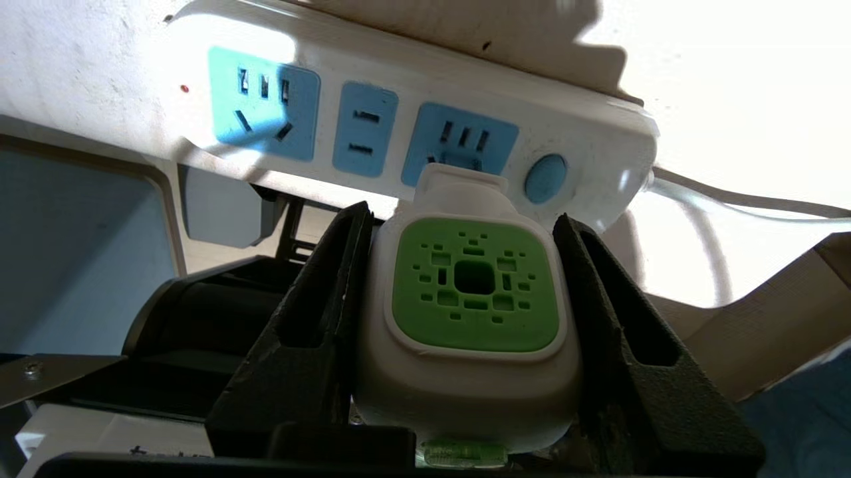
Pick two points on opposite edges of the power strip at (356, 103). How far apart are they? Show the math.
True size ≈ 16.9 cm
Edge pixels: (164, 62), (650, 167)
Size in the image = √((650 − 164)² + (167 − 62)²) = 497 px
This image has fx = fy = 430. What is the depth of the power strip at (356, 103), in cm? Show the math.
Distance = focal length × true size ÷ size in the image = 430 × 16.9 ÷ 497 = 14.6 cm
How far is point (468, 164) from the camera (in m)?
0.157
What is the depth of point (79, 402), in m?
0.282
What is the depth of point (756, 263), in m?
0.217
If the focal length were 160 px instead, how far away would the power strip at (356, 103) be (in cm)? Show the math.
Distance = focal length × true size ÷ size in the image = 160 × 16.9 ÷ 497 = 5.4 cm
